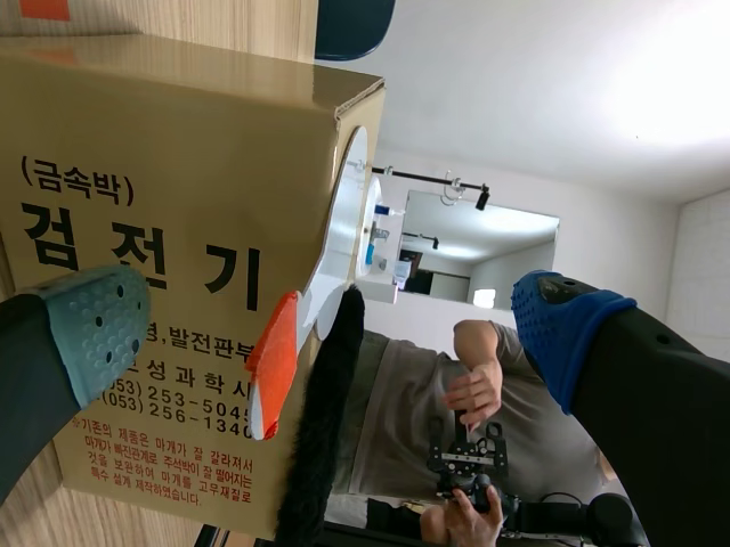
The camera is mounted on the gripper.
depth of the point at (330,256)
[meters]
0.13 metres
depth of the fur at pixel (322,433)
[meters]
0.15 metres
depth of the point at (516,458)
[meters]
0.97 metres
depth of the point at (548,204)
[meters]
2.45 metres
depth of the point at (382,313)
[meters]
2.50 metres
